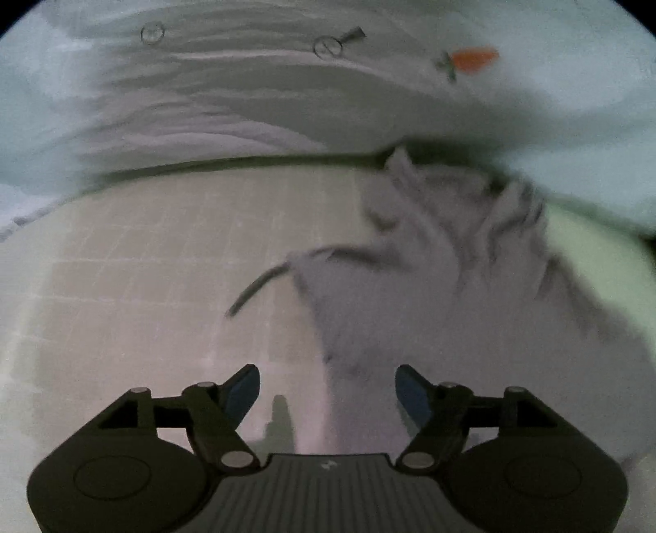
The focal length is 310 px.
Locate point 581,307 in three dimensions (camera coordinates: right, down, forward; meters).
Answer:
(0.267, 0.012, 0.235)

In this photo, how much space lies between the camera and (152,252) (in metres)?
0.243

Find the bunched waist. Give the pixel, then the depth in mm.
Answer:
(463,230), 270 mm

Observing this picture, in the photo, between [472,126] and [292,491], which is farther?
[472,126]

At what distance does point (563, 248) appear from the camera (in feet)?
1.029

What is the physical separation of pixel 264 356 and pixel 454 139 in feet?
0.981

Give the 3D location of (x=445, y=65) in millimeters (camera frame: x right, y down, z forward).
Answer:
(114, -220, 212)

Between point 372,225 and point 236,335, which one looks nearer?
point 236,335

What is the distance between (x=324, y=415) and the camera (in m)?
0.177

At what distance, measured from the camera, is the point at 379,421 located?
0.160m

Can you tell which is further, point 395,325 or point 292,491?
point 395,325

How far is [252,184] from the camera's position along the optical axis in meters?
0.306

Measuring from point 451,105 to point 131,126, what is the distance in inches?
13.86

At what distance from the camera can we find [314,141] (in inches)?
12.18

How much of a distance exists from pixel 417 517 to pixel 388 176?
1.090 feet

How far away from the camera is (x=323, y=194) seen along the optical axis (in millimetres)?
304

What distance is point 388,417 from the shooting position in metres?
0.162

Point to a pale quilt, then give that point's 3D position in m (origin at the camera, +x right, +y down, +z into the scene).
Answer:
(246, 90), at (-0.082, -0.210, 0.252)

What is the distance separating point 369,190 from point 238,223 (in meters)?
0.144
